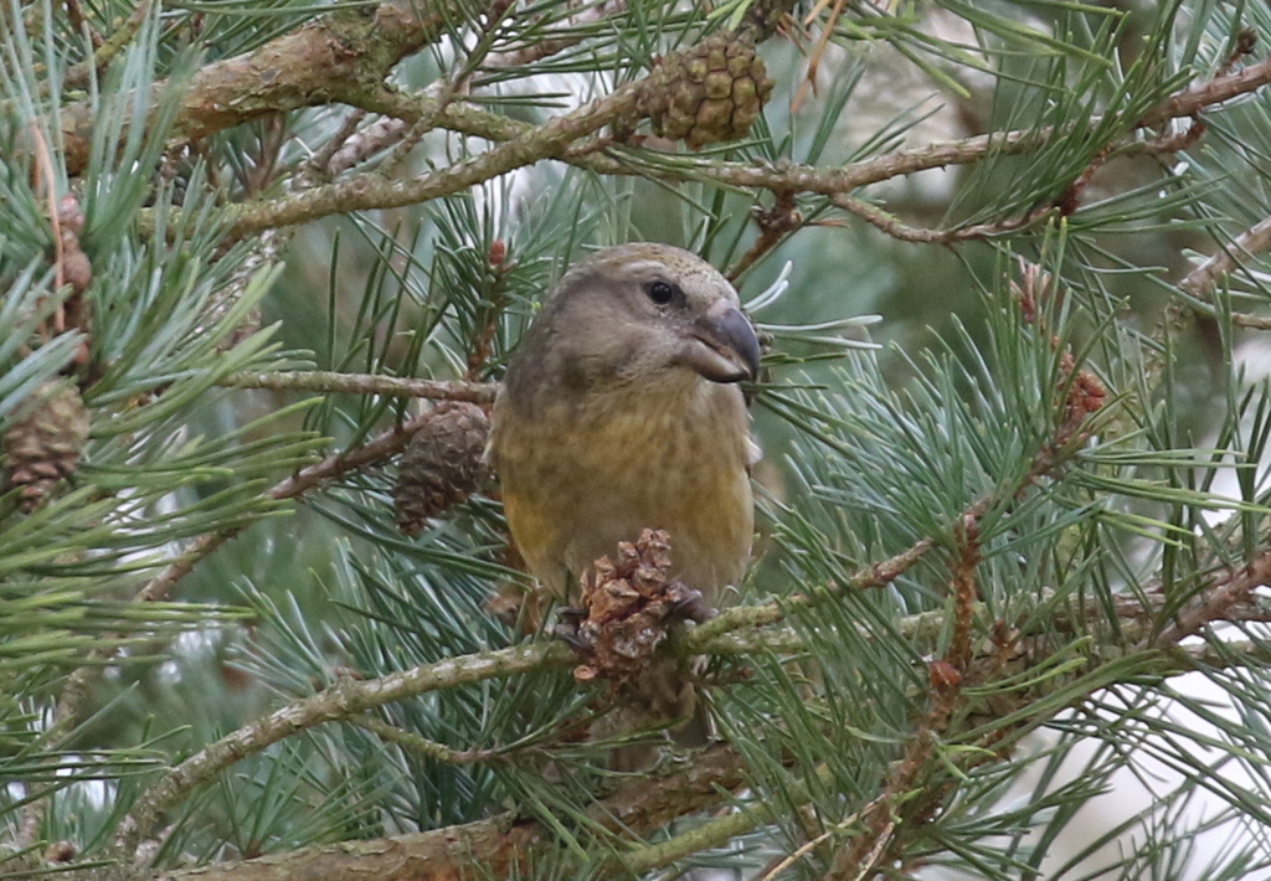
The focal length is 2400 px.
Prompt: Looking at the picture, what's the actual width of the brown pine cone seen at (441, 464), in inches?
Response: Looks like 0.9 inches.

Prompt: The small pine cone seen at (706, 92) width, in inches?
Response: Roughly 1.1 inches.

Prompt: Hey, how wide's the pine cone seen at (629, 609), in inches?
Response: Probably around 1.2 inches.

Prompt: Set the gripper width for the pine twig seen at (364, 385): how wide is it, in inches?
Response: Best guess: 0.2 inches.

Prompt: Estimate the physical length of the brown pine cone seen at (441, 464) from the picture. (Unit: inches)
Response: It's 1.6 inches long.

